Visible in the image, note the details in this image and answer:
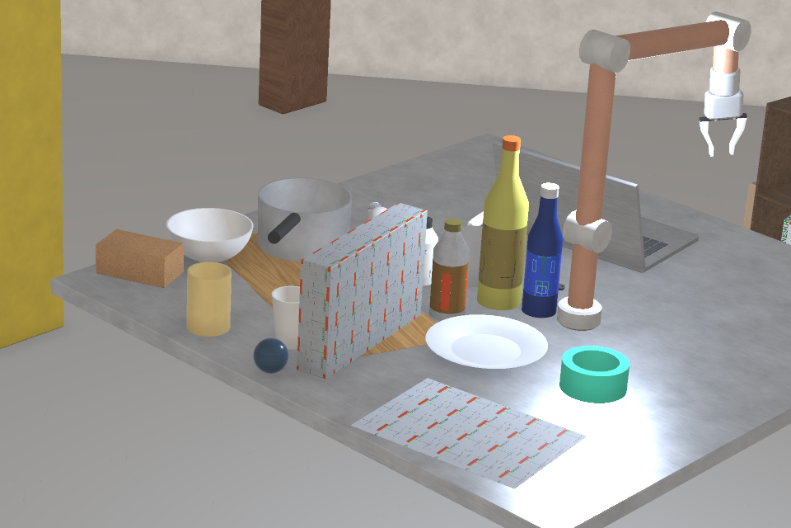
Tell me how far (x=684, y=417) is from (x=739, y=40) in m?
0.734

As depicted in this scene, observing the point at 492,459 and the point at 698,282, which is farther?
the point at 698,282

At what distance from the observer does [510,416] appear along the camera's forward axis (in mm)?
3309

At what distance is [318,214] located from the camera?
376.9 cm

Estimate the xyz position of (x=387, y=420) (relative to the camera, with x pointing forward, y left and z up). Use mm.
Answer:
(3275, 12, -240)

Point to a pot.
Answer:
[301,216]

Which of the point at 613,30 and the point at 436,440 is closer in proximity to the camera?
the point at 436,440

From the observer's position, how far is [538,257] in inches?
141.76

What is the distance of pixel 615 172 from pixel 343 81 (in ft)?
3.482

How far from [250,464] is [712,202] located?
202.0 centimetres

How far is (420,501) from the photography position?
4414mm

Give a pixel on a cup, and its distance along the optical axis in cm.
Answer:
[287, 314], 344.8 cm

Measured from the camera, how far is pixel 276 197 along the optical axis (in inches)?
153.88

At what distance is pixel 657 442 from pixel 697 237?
2.657ft

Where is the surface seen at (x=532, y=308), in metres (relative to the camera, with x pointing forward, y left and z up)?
(3.641, -0.235, -0.077)

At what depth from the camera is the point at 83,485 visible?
439.8 centimetres

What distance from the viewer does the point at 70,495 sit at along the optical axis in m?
4.359

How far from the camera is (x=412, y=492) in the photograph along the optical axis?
4443 mm

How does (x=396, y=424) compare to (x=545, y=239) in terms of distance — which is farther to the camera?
(x=545, y=239)
